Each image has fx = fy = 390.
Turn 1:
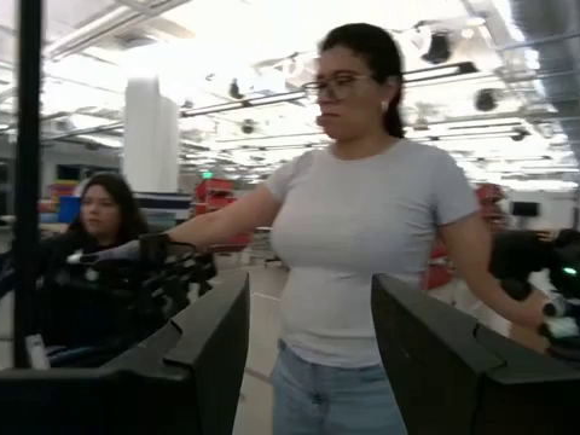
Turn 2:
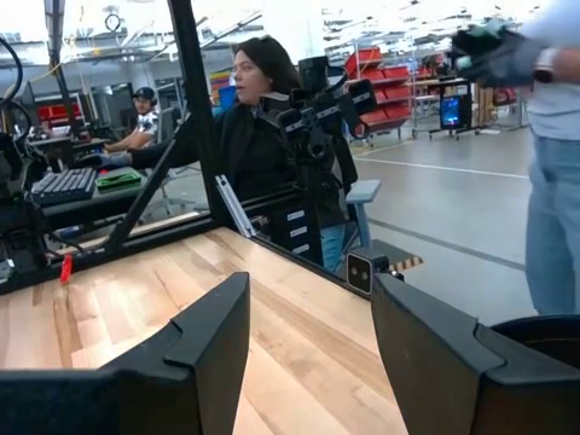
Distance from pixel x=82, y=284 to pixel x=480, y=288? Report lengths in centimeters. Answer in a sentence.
The distance separating pixel x=480, y=288 and pixel x=82, y=284 is roughly 200 centimetres.
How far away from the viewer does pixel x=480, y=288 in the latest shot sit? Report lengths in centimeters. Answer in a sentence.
The camera sees pixel x=480, y=288 in the latest shot at a depth of 209 centimetres.
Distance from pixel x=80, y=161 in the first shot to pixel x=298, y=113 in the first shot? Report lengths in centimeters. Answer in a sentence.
The straight-line distance between pixel x=298, y=113 in the first shot and pixel x=80, y=161 in the first shot is 274 centimetres.
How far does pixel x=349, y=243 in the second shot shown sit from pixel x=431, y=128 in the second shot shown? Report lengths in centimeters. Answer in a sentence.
Measured in 3D, the distance from pixel x=431, y=128 in the second shot shown to pixel x=349, y=243 in the second shot shown is 458 centimetres.
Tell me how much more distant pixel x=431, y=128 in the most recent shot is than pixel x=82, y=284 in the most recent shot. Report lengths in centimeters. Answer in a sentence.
The additional distance from the camera to pixel x=431, y=128 in the most recent shot, beyond pixel x=82, y=284 in the most recent shot, is 489 centimetres.
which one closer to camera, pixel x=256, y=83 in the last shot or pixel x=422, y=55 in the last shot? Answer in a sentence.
Of pixel x=256, y=83 in the last shot and pixel x=422, y=55 in the last shot, the one in front from the camera's view is pixel x=256, y=83 in the last shot.
